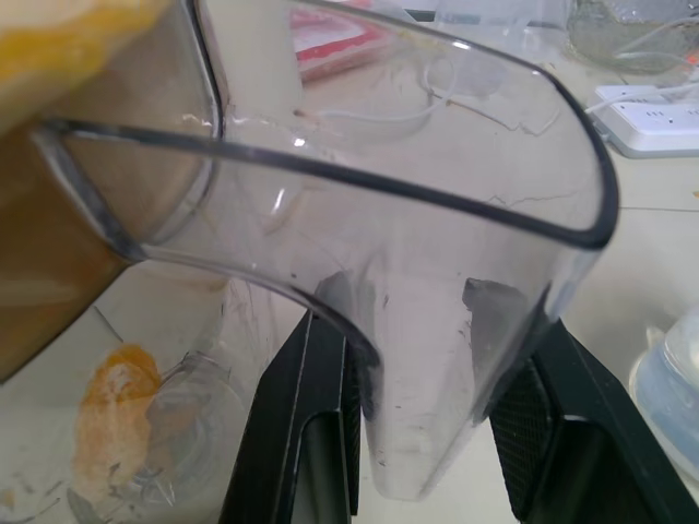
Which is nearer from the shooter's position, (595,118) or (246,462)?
(246,462)

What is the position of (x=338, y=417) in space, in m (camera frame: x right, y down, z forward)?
(-0.001, 0.022, 0.061)

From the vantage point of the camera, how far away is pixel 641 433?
59 mm

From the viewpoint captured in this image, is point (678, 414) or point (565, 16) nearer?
point (678, 414)

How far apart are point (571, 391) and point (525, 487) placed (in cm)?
1.7

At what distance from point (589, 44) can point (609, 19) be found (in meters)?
0.034

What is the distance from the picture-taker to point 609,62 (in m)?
0.487

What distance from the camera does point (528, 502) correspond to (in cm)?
6.8

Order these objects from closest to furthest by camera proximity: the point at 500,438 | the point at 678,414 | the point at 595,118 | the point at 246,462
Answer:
the point at 246,462, the point at 500,438, the point at 678,414, the point at 595,118

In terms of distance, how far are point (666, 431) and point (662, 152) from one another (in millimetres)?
284

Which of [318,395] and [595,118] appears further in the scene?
[595,118]

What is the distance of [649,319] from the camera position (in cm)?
25.5

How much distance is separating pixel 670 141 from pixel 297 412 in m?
0.449

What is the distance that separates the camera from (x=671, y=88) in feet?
1.417

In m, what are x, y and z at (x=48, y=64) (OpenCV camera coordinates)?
(-0.056, -0.037, 0.080)

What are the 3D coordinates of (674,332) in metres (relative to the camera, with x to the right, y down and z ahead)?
(0.151, 0.033, 0.198)

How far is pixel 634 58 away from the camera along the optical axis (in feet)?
1.578

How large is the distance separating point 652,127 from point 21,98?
453mm

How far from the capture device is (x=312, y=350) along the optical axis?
6.9cm

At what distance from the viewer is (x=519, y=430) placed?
69 mm

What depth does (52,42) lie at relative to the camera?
8.1cm

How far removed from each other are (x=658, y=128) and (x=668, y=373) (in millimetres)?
275

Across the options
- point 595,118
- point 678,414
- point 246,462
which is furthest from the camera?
point 595,118
